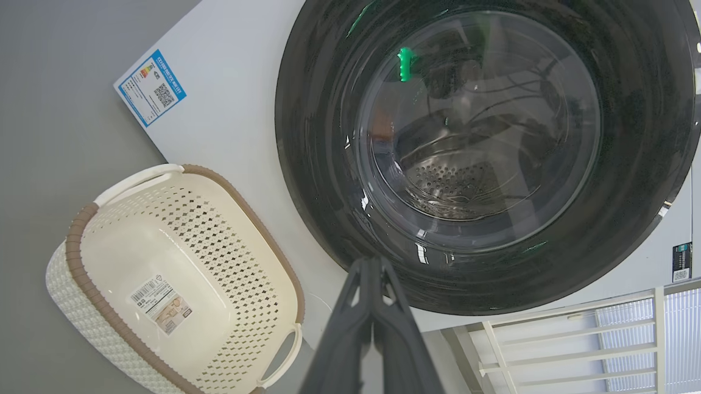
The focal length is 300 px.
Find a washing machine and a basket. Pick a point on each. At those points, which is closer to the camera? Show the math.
Washing machine: at (479, 139), depth ~ 38.5 cm
Basket: at (173, 285), depth ~ 45.3 cm
Comparison: 38.5 < 45.3
Closer to the camera: washing machine
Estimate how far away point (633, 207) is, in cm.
32.9
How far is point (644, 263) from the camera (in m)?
0.40
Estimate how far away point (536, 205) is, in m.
0.39
